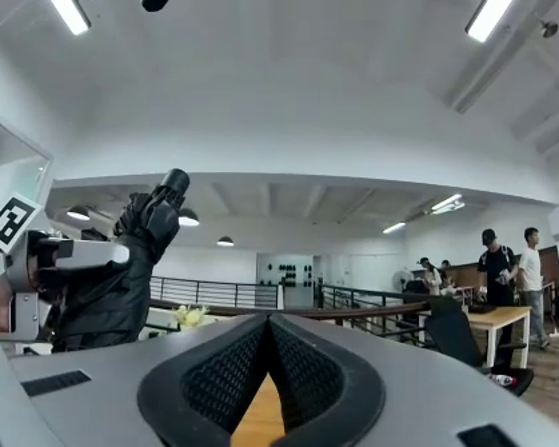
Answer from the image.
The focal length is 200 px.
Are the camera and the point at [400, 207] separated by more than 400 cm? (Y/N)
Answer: Y
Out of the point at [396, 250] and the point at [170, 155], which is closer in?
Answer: point at [170, 155]
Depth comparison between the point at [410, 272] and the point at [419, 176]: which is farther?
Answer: point at [410, 272]
